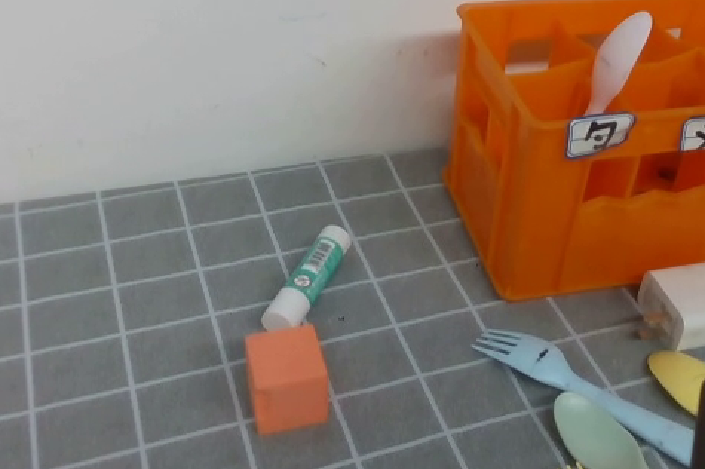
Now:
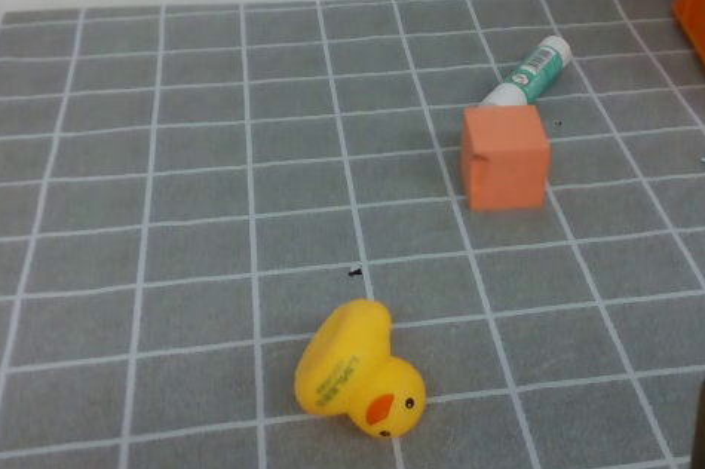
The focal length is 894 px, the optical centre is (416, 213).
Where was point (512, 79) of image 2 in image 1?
[294, 282]
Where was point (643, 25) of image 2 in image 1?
[417, 194]
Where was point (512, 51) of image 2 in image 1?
[297, 235]
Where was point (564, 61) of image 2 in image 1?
[345, 248]
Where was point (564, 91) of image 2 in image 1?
[347, 279]
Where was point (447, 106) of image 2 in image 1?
[234, 309]
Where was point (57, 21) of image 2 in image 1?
out of view
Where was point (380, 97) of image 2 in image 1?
[166, 306]
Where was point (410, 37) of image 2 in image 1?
[195, 229]
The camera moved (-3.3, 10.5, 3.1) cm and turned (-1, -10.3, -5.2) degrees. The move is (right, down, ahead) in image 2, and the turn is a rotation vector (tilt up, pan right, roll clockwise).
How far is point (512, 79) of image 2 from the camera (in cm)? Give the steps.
Match in image 1: (294, 282)
Lens distortion: small
With the camera's turn undone = (294, 282) rotated by (1, 10.3, 5.2) degrees = (450, 262)
Disparity in y = 262 - 79 = 183 px
Pixels from centre = 262 - 213 = 49 px
Depth = (focal length * move down - pixels from centre * move ahead) / disparity = (894 * 10.5 - 49 * 3.1) / 183 = (9387 - 151.9) / 183 = 9235.1 / 183 = 50.5 cm
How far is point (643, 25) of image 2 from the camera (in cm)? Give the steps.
Match in image 1: (417, 194)
Lens distortion: small
With the camera's turn undone = (417, 194) rotated by (1, 10.3, 5.2) degrees = (582, 185)
Disparity in y = 185 - 25 = 160 px
Pixels from centre = 185 - 213 = -28 px
Depth = (focal length * move down - pixels from centre * move ahead) / disparity = (894 * 10.5 - (-28) * 3.1) / 160 = (9387 - (-86.8)) / 160 = 9473.8 / 160 = 59.2 cm
